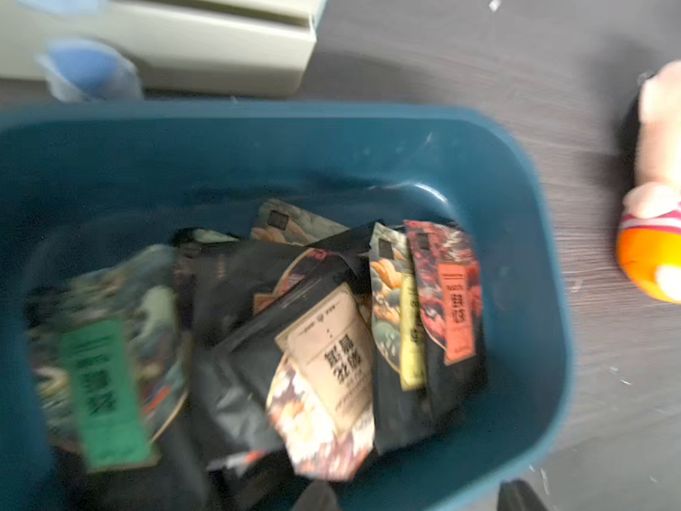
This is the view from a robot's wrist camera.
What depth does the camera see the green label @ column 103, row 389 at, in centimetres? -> The depth is 15.2 cm.
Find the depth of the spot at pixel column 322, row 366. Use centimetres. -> Close to 15.8 cm.
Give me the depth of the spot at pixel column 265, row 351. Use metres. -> Depth: 0.150 m.
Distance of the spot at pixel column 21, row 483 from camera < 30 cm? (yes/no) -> Yes.
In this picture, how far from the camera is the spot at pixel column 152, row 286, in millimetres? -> 147 mm, roughly.
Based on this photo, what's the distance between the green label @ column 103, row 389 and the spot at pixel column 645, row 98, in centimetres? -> That's roughly 37.9 cm.
